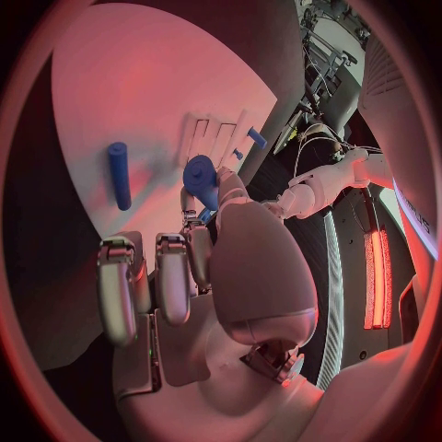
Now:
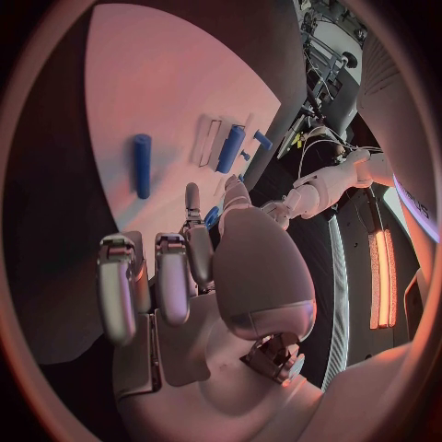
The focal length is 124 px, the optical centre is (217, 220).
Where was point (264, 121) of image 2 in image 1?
[259, 117]
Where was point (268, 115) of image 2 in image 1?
[263, 112]
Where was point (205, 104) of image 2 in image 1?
[190, 102]
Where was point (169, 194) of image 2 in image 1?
[155, 200]
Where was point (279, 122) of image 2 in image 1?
[275, 118]
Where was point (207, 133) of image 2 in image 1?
[193, 133]
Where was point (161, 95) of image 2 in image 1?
[136, 96]
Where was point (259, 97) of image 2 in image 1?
[253, 92]
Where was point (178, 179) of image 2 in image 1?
[163, 183]
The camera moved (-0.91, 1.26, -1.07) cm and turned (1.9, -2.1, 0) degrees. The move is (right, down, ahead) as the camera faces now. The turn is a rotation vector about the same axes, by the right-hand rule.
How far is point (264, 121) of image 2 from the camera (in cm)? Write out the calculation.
Match in image 1: (259, 117)
Lens distortion: too large to triangulate
Depth ≈ 24.5 cm
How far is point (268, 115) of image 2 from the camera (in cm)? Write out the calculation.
Match in image 1: (263, 112)
Lens distortion: too large to triangulate
Depth ≈ 24.1 cm
